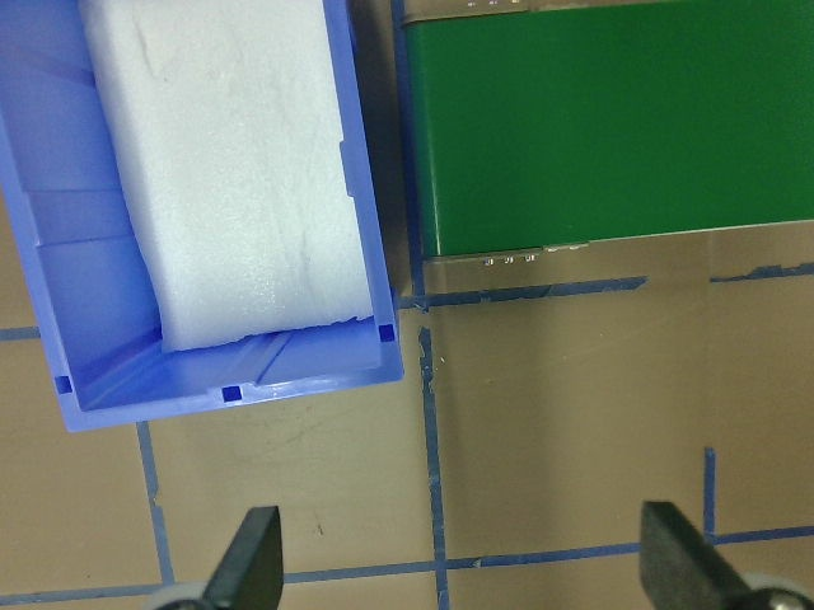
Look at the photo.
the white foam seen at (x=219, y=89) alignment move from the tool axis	left 14.9 cm / up 18.1 cm
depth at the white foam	41.5 cm
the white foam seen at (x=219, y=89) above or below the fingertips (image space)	above
